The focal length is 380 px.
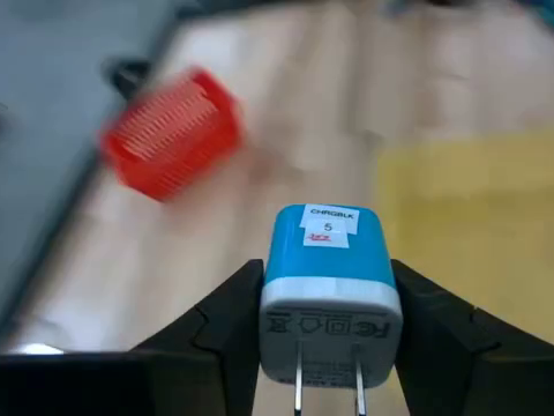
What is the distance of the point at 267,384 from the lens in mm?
292

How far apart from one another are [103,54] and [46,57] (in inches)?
23.21

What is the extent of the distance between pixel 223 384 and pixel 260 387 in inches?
10.26

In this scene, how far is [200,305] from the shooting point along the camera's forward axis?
7.6cm

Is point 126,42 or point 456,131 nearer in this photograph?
point 456,131

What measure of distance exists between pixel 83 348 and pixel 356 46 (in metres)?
0.465

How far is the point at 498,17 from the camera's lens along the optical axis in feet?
1.398

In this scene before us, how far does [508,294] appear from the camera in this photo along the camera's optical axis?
0.269 metres

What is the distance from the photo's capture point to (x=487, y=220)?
11.98 inches

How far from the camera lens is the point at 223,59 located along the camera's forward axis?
1.832ft

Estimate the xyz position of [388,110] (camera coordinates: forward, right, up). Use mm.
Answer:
(405, 122, 106)

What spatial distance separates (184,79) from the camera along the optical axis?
0.461 meters

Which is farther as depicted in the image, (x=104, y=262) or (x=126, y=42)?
(x=126, y=42)

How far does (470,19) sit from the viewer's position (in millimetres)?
440

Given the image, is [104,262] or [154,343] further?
[104,262]

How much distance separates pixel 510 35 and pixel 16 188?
2311mm

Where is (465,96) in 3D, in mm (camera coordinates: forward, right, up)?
(381, 196, 116)

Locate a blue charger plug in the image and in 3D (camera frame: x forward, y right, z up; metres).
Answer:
(328, 288), at (0.078, 0.011, -0.017)
